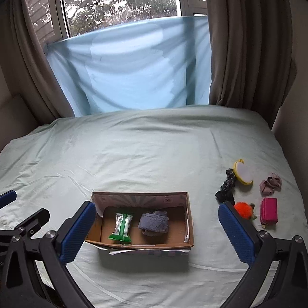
Compare the depth of the cardboard box @ <190, 227> and the dark braided scrunchie @ <224, 189>. Which is farther? Reply in plain English.
In this photo, of the cardboard box @ <190, 227> and the dark braided scrunchie @ <224, 189>, the more distant one is the dark braided scrunchie.
Give me the depth of the spot at <91, 117>. [cm] Reply in plain English.
From where the picture was taken, the spot at <91, 117> is about 95.4 centimeters away.
how far is it the folded blue-grey cloth @ <154, 222> to the pale green bedsheet @ <132, 154>
[cm] Reply in plain English.
The real-world distance between the folded blue-grey cloth @ <154, 222> and the pale green bedsheet @ <132, 154> is approximately 36.4 centimeters.
Determine the distance from the cardboard box @ <190, 227> to the mauve scrunchie @ <270, 183>. [cm] Reply in plain English.
As the crow flies, the cardboard box @ <190, 227> to the mauve scrunchie @ <270, 183> is 39.5 centimeters.
So is the folded blue-grey cloth @ <154, 222> further from the camera than 65 centimeters, would you say?
No
What's the camera's distance to the spot at <166, 111>? [cm] Reply in plain English.
The camera is separated from the spot at <166, 111> by 80.3 centimeters.
quick check: the pink pouch @ <268, 210> or the mauve scrunchie @ <270, 183> closer to cam? Reply in plain English.
Comparing how far the pink pouch @ <268, 210> and the mauve scrunchie @ <270, 183> are from the camera, the nearer is the pink pouch.
